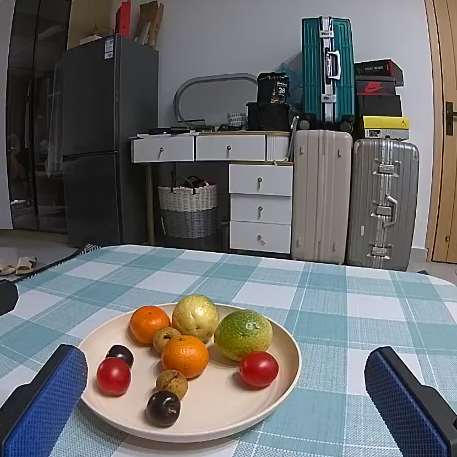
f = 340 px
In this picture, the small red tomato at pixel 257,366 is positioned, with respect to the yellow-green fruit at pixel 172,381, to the right.
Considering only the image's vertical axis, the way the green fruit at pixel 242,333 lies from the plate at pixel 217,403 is up.
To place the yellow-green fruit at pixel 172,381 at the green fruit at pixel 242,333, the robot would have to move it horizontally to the right in the image.
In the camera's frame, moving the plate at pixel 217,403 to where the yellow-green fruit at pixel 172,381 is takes 3.5 cm left, 2.2 cm up and 0.7 cm back.
